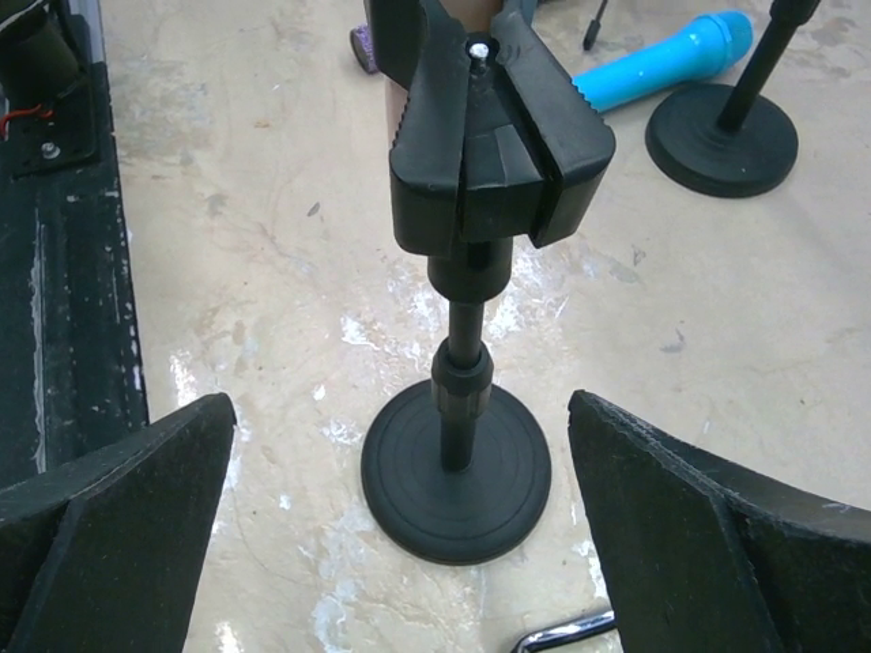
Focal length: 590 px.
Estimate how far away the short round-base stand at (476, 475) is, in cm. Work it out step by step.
Actual size ≈ 10.8 cm
Edges: (361, 466), (550, 481)
Size in pixels = √((550 − 361)² + (481 − 466)²) = 190 px
Depth = focal length × actual size ÷ size in pixels = 590 × 10.8 ÷ 190 = 33.5 cm
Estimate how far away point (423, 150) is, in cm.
10.2
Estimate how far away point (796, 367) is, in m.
0.37
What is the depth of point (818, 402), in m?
0.36
